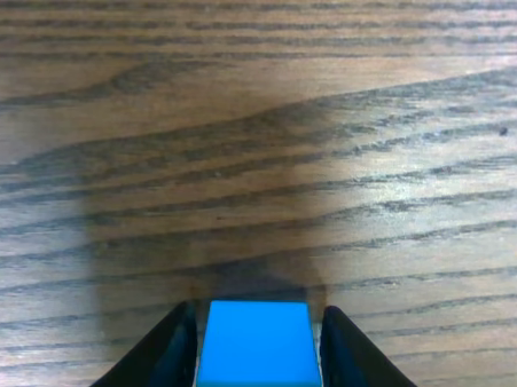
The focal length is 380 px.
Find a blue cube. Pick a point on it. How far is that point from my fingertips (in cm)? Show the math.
Where the fingertips would meet: at (257, 325), depth ≈ 9.9 cm
Blue cube: at (259, 368), depth ≈ 7.8 cm
Forward = object depth - fingertip depth = 7.8 - 9.9 = -2.1 cm
Right of the fingertips ≈ 0.0 cm
Down from the fingertips ≈ 0.2 cm
Distance = √(forward² + right² + down²) = √((-2.1)² + 0.0² + 0.2²) = 2.1 cm
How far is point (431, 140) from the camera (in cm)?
8.3
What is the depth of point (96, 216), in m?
0.089
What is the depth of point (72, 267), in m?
0.094
